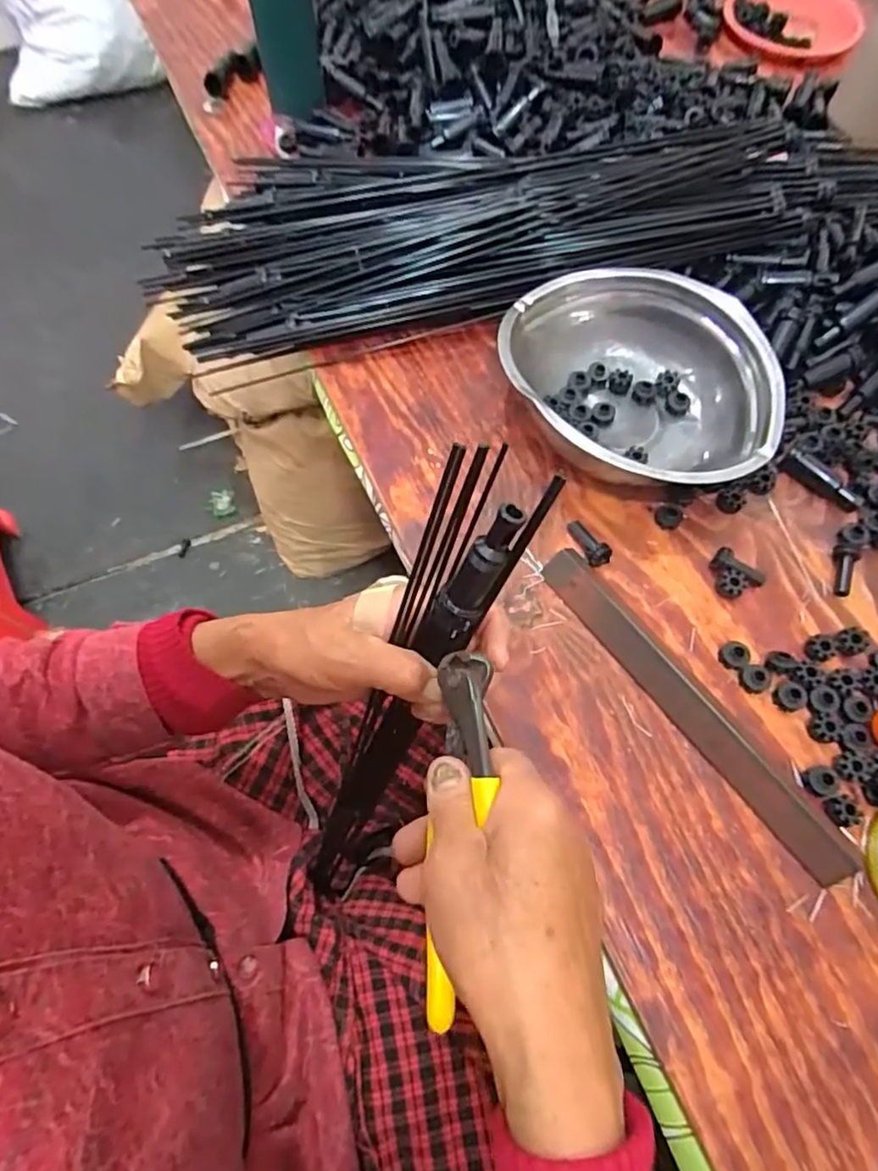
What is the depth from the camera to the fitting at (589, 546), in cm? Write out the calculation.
Edge pixels: (575, 520), (606, 565)
Physical size parallel to the image plane ≈ 4.0 cm
Size in pixels = √((606 - 575)² + (565 - 520)²) = 55 px
Focal length ≈ 610 px
Depth = focal length · physical size / size in pixels = 610 · 4.0 / 55 = 44.4 cm
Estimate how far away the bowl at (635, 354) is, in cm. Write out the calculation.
Edge pixels: (505, 376), (784, 378)
Physical size parallel to the image plane ≈ 21.7 cm
Size in pixels = √((784 - 505)² + (378 - 376)²) = 279 px
Depth = focal length · physical size / size in pixels = 610 · 21.7 / 279 = 47.4 cm
